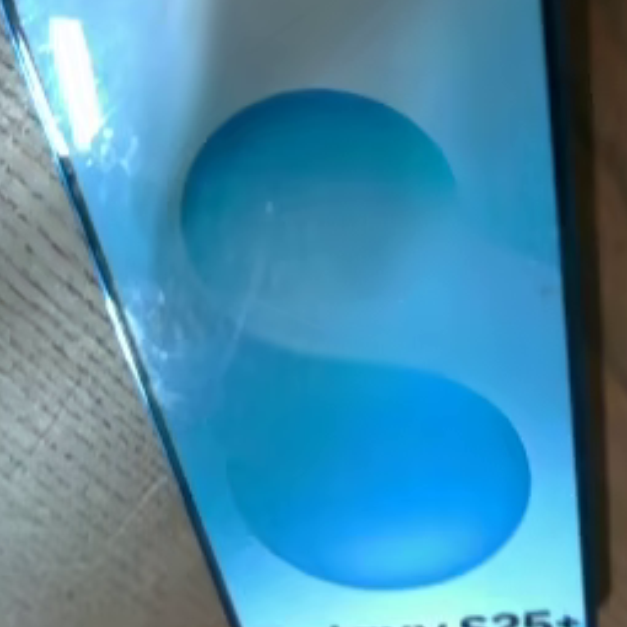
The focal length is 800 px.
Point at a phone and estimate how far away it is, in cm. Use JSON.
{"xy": [283, 33], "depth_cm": 11.3}
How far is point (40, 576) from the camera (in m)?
0.175
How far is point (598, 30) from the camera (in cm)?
11.8
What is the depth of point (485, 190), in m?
0.122
